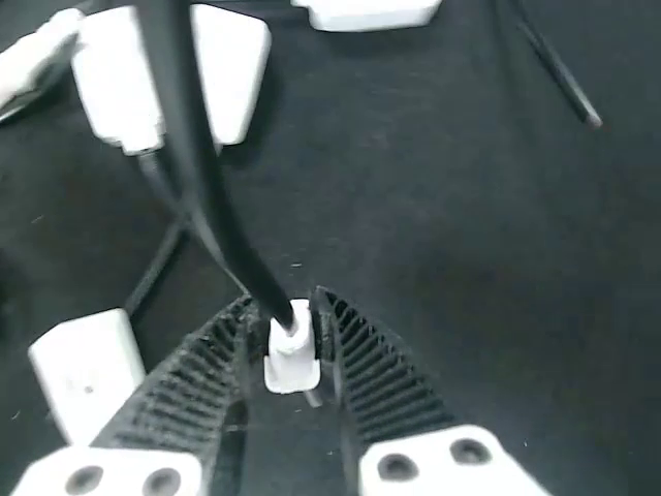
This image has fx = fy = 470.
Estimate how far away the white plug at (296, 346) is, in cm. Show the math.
True size ≈ 1.2 cm
Edge pixels: (269, 346), (314, 346)
Size in the image = 314 - 269 = 45 px
Depth = focal length * true size / size in the image = 470 * 1.2 / 45 = 12.5 cm
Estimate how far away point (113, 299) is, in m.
0.205
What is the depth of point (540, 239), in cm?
21.0
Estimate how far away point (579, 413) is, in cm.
20.8
